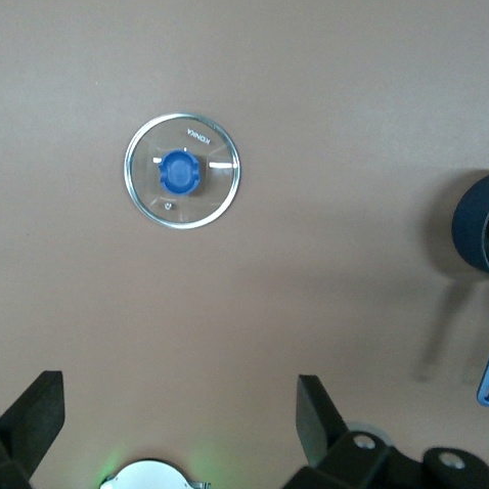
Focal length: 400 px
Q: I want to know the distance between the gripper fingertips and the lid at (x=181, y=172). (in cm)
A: 41.4 centimetres
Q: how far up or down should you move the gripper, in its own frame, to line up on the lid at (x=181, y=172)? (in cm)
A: up: 13.2 centimetres
